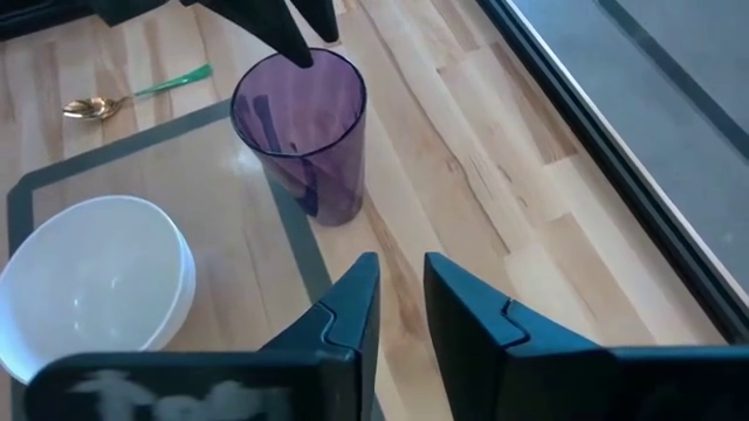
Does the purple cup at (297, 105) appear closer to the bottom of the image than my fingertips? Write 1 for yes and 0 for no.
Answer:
0.
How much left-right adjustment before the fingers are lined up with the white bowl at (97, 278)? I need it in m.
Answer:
It's 0.261 m to the left.
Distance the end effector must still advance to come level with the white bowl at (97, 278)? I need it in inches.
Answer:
Looks like 8.0 in.
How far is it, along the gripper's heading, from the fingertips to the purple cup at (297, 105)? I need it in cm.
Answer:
19.9 cm along the approach axis.
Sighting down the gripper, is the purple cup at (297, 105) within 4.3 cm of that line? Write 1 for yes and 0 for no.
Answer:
0
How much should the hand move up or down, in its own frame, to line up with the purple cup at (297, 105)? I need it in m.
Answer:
The gripper should go 0.027 m up.
